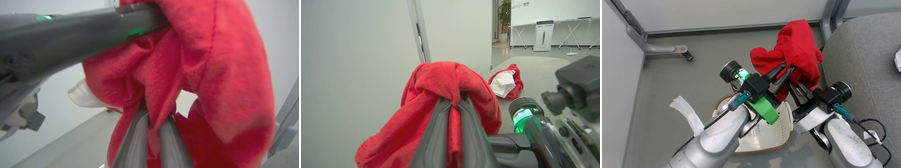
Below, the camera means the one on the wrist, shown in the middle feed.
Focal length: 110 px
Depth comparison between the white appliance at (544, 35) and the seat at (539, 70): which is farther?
The white appliance is further.
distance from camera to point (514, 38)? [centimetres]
Around 359.3 centimetres.
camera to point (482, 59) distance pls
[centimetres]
Maybe 127.2 centimetres.
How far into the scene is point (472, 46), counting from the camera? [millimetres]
Point (472, 46) sits about 1086 millimetres away.
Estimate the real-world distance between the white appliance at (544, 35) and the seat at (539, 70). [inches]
Just about 108.6 inches.
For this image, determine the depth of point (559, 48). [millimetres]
Depth: 2814 millimetres.
